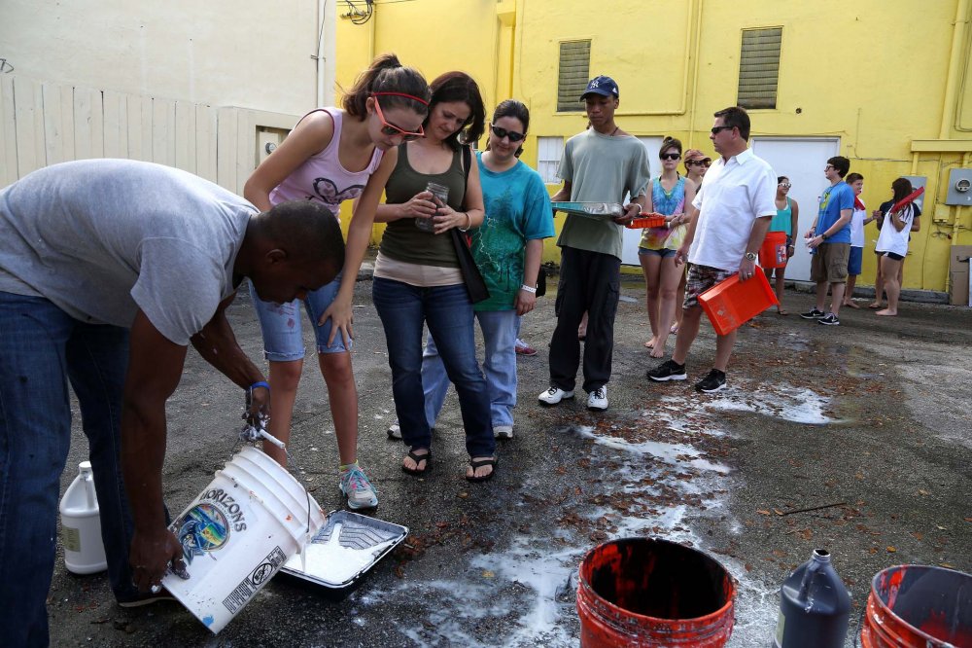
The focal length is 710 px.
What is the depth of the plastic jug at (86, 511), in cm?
248.6
